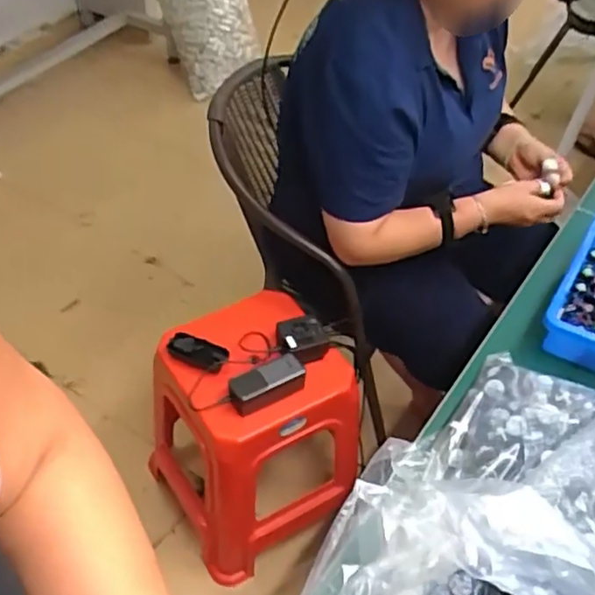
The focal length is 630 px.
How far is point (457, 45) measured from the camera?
126.0 cm

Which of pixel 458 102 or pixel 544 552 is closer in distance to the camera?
pixel 544 552

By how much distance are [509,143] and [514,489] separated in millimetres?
986

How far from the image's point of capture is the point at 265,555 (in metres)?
1.308

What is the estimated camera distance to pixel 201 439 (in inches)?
43.59

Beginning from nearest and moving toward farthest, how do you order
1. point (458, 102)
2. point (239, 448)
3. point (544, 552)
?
point (544, 552) → point (239, 448) → point (458, 102)

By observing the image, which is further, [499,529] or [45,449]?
[499,529]

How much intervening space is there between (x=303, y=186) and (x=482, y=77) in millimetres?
367

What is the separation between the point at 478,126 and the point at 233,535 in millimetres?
907

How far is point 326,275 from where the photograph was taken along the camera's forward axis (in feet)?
4.083

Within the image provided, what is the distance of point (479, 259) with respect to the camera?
1173 millimetres

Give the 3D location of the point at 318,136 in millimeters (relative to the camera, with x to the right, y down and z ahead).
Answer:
(32, -271, 1185)

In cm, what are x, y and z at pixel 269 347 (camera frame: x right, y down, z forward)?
(-5.4, 9.7, 115.8)

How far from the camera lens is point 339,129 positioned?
1104 mm

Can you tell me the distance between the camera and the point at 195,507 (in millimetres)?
1313

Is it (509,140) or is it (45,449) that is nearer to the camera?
(45,449)

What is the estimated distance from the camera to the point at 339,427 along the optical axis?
1164mm

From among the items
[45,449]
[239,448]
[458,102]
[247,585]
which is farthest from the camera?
[247,585]

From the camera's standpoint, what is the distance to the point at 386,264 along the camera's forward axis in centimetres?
117.9

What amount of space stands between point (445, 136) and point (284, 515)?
0.759 meters

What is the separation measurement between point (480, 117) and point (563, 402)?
2.221 feet

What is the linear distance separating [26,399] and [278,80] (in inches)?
49.92

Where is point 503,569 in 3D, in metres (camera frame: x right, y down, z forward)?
(0.154, 0.204, 0.457)
